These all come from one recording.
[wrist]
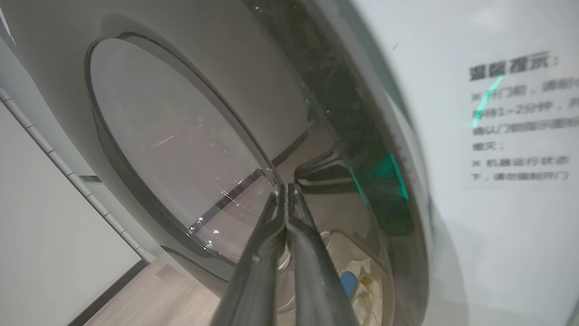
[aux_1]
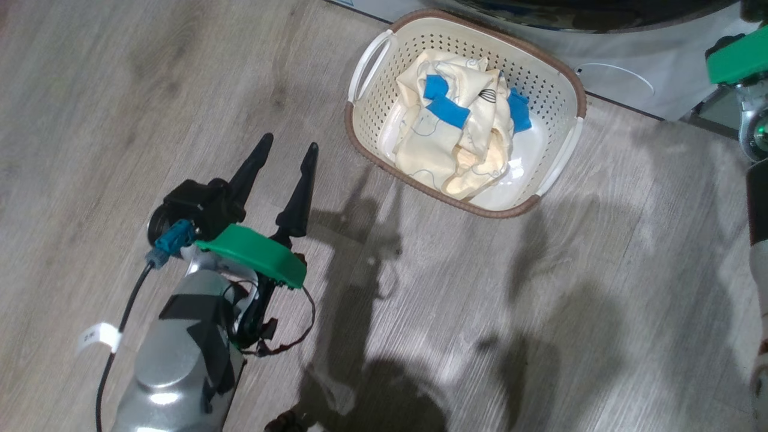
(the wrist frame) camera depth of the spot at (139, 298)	0.743 meters
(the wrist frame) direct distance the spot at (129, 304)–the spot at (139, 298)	0.037 meters
